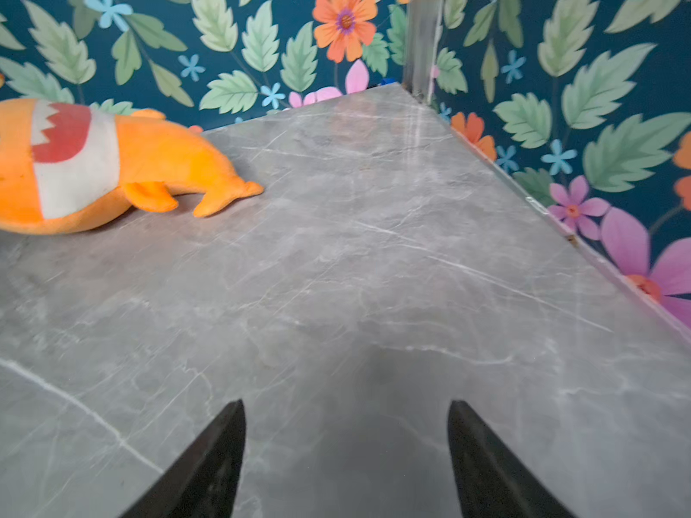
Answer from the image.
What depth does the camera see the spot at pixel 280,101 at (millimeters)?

416 millimeters

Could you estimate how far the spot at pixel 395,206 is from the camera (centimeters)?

26 centimeters

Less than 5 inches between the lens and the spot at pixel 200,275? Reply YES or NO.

NO

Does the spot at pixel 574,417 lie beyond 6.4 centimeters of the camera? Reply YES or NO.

YES

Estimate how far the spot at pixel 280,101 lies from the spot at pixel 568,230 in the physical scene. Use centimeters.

39 centimeters

